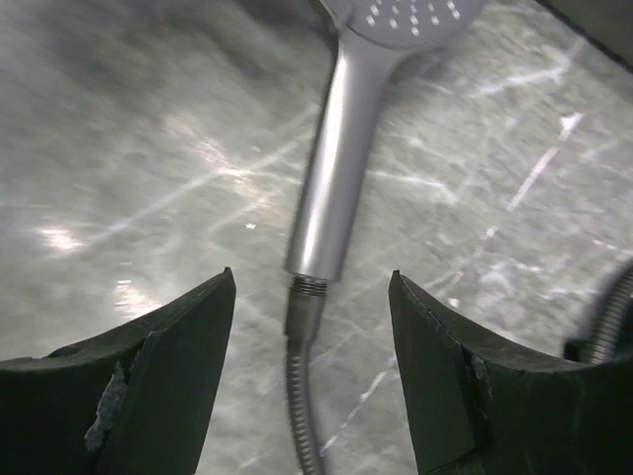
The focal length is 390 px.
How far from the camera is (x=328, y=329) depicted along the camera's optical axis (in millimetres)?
246

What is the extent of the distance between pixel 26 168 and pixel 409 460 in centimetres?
29.5

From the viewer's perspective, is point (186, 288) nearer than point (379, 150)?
Yes

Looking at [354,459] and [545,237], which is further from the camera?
[545,237]

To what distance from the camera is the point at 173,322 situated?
9.6 centimetres

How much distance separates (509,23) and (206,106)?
23.1cm

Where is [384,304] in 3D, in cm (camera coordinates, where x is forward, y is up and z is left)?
(25.3, -4.5, -3.9)

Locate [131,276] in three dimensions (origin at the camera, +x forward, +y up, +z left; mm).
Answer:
(231, -25, 115)

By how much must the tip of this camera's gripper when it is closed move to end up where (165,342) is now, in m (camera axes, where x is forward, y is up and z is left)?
(-0.060, -0.006, 0.031)

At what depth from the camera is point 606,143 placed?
29.0 centimetres

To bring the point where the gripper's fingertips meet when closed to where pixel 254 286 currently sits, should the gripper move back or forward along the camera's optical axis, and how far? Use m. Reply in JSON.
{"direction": "forward", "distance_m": 0.092}

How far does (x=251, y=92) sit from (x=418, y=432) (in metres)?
0.221

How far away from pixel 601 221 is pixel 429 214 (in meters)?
0.134

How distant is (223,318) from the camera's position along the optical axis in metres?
0.136

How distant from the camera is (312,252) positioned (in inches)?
8.07

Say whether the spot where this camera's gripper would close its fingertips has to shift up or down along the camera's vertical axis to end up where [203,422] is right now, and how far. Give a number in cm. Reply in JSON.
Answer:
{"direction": "down", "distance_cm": 3.8}

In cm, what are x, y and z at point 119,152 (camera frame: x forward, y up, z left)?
(23.7, 5.1, 12.6)

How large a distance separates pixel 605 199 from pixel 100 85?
357 millimetres

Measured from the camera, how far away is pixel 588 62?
294mm

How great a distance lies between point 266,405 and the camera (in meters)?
0.236

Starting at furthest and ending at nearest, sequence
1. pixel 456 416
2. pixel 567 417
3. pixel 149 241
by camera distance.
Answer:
pixel 149 241
pixel 456 416
pixel 567 417

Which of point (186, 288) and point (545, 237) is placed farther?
point (545, 237)

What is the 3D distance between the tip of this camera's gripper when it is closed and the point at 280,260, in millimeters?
99

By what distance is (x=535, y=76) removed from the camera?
0.286m

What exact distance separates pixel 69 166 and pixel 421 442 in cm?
24.1

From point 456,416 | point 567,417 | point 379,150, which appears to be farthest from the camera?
point 379,150

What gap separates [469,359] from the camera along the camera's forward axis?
0.073 meters
